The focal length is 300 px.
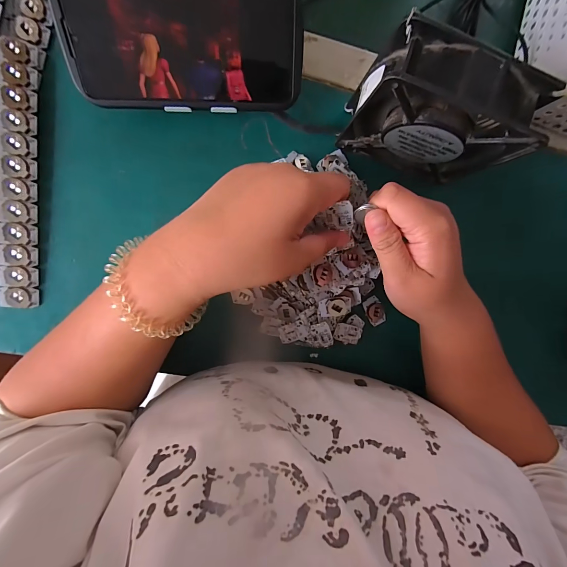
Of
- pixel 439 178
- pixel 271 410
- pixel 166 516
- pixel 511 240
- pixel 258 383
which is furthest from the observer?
pixel 511 240

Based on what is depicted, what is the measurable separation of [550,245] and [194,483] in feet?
1.490

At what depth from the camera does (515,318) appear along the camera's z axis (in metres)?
0.384

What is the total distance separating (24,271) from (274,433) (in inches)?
10.00

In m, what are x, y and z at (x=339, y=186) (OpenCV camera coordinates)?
(0.036, -0.062, 0.193)

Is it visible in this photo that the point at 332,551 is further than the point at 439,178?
No

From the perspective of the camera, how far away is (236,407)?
19.8 cm

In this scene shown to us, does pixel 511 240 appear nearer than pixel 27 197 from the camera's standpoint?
No

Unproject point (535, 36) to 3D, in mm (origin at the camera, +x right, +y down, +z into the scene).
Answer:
(238, -233, 278)

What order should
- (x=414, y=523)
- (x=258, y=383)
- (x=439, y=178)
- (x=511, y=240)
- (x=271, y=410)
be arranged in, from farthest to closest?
(x=511, y=240) > (x=439, y=178) > (x=258, y=383) > (x=271, y=410) > (x=414, y=523)

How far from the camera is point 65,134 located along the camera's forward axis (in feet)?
0.869

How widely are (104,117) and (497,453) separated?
0.415 m

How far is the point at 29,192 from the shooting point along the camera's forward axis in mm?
261

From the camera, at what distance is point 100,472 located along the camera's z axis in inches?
6.34

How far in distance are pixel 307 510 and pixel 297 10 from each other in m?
0.335

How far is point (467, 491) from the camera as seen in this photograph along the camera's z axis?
7.07 inches

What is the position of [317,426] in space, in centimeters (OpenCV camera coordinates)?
(2.5, 10.6, 22.2)

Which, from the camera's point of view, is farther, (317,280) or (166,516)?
(317,280)

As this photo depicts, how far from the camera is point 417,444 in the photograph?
0.201m

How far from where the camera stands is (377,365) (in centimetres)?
36.8

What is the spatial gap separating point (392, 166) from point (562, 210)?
0.232m

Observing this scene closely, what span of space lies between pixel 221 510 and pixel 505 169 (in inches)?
17.93

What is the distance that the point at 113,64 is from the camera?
9.11 inches
